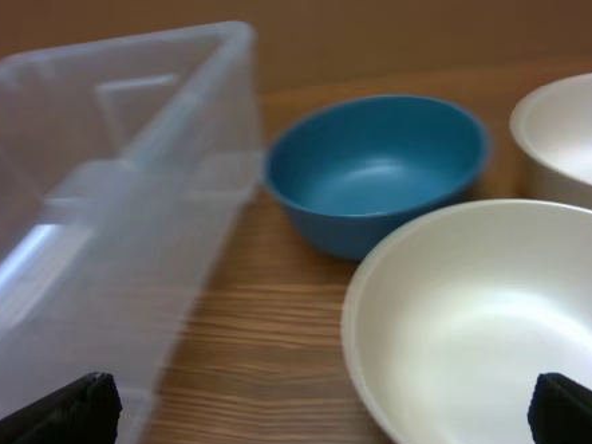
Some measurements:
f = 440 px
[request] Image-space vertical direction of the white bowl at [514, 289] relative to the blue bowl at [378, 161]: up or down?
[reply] Down.
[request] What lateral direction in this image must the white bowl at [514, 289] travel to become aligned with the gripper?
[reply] Left.
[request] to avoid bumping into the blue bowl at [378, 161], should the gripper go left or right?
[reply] Left.
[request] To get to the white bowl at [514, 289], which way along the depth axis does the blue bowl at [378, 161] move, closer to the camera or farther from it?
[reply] Closer.
